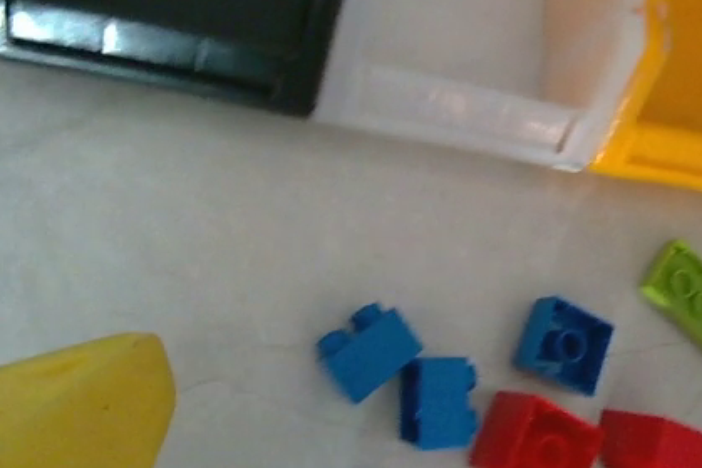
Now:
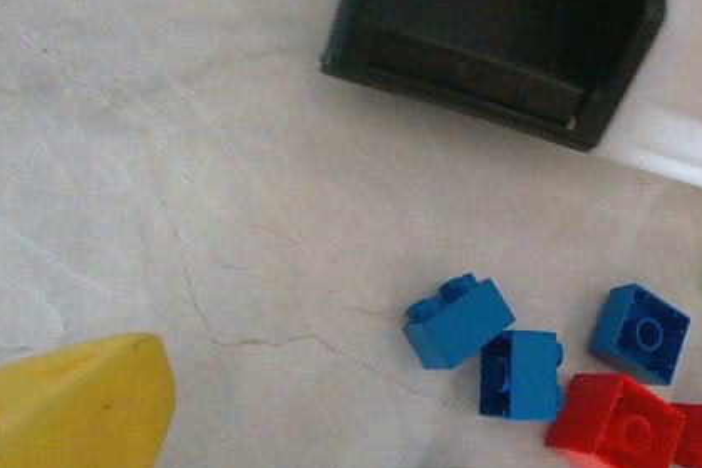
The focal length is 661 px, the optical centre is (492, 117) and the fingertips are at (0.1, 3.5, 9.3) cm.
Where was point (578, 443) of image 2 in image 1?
[495, 466]
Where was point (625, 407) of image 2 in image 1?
[539, 428]
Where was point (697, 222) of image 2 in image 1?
[627, 221]
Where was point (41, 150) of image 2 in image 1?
out of view
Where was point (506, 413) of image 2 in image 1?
[418, 443]
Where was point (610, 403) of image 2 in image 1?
[522, 426]
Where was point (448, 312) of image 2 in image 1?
[352, 346]
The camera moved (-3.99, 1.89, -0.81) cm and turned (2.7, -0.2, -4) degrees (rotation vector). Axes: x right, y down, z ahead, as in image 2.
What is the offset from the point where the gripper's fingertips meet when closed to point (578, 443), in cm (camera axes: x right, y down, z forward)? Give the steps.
Same point in image 1: (495, 466)
Lens distortion: small
Corrected for the turn = (495, 466) rotated by (-2.7, 0.2, 4) degrees = (471, 506)
Disparity in x = 471 - 578 = -107 px
Pixels from centre = 471 - 492 = -21 px
Depth = (focal length * move right - pixels from centre * move ahead) / disparity = (661 * (-3.99) - (-21) * (-0.81)) / (-107) = (-2637.39 - 17.01) / (-107) = -2654.4 / (-107) = 24.8 cm
Right of the camera = (x - centre x) * depth / focal length = (578 - 492) * 24.8 / 661 = 3.2 cm
Down from the camera = (y - centre y) * depth / focal length = (443 - 117) * 24.8 / 661 = 12.2 cm
From the fingertips = (right, down, depth) - fingertips = (3.2, 12.2, 24.8) - (0.1, 3.5, 9.3) = (3.1, 8.7, 15.5) cm
If I closed now, would that point be between the fingertips? no
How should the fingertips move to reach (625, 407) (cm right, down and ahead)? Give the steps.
Same point in image 1: (539, 428)
Lens distortion: small
Corrected for the turn = (539, 428) rotated by (-2.7, 0.2, 4) degrees = (519, 470)
Disparity in x = 519 - 625 = -106 px
Pixels from centre = 519 - 492 = 27 px
Depth = (focal length * move right - pixels from centre * move ahead) / disparity = (661 * (-3.99) - 27 * (-0.81)) / (-106) = (-2637.39 - (-21.87)) / (-106) = -2615.52 / (-106) = 24.7 cm
Right of the camera = (x - centre x) * depth / focal length = (625 - 492) * 24.7 / 661 = 5.0 cm
Down from the camera = (y - centre y) * depth / focal length = (407 - 117) * 24.7 / 661 = 10.8 cm
From the fingertips = (right, down, depth) - fingertips = (5.0, 10.8, 24.7) - (0.1, 3.5, 9.3) = (4.9, 7.3, 15.4) cm
If I closed now, would that point be between the fingertips? no
